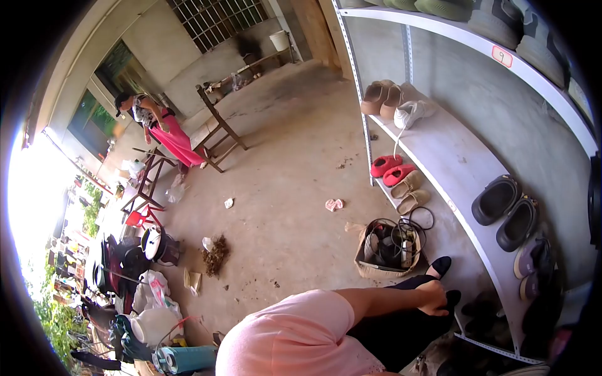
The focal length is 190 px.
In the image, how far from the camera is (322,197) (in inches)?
56.40

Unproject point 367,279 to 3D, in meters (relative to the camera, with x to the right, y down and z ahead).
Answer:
(0.347, 0.470, 1.037)

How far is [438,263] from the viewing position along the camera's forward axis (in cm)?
75.9

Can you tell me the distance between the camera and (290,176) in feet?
5.420

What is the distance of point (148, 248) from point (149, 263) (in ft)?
1.352

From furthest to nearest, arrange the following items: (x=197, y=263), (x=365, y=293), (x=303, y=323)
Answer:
(x=197, y=263), (x=365, y=293), (x=303, y=323)

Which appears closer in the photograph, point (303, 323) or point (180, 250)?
point (303, 323)

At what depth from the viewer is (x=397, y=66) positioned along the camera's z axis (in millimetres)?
930

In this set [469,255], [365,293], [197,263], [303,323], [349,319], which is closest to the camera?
[303,323]

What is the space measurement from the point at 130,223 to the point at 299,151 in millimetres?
2264

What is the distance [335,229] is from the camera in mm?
1278

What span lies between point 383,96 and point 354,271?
95.2cm

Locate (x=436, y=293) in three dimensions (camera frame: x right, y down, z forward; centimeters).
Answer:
(33.5, 24.5, 38.2)

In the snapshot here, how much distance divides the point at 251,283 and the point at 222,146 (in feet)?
6.328

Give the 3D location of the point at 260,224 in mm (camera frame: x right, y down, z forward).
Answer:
(-388, 196, 1492)

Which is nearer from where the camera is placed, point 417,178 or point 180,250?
point 417,178

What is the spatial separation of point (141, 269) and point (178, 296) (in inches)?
30.75

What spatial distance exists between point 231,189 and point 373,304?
5.834 feet

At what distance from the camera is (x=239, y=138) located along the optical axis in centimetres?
207.8

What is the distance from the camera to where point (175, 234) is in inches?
71.90

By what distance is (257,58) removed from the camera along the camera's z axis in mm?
3249

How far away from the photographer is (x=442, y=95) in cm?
66.3

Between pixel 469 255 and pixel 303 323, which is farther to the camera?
pixel 469 255
